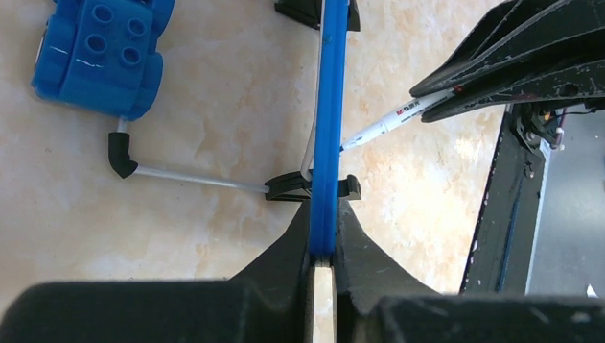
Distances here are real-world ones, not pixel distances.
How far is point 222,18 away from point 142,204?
141mm

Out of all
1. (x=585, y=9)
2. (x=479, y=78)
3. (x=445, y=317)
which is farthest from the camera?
(x=479, y=78)

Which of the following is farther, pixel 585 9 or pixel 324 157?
pixel 585 9

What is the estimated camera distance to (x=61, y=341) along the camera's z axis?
0.111 ft

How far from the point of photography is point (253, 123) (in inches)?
11.75

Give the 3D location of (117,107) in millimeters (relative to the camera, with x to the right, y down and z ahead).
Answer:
(-96, -34, 220)

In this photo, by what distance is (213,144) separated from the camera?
0.907 feet

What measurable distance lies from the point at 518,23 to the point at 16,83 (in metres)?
0.27

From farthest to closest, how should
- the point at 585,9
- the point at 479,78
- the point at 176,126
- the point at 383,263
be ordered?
the point at 176,126 → the point at 479,78 → the point at 585,9 → the point at 383,263

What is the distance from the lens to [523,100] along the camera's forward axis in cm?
21.1

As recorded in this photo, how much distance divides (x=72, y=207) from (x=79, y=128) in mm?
42

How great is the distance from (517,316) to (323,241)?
7.3 cm

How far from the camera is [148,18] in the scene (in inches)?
8.74

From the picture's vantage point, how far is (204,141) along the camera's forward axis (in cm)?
27.4

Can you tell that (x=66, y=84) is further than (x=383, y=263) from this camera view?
Yes

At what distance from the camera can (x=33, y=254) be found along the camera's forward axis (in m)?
0.21

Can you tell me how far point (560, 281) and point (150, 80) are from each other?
60.8 cm

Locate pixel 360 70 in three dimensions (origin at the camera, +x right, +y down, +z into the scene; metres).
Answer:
(0.054, -0.093, 0.376)

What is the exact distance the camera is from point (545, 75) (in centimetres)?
19.9

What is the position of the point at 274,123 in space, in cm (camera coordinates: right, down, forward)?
(-2.0, -3.6, 31.0)

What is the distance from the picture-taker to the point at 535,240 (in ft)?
1.78

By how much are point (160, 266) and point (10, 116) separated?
0.360 feet

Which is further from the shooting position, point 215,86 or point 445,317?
point 215,86
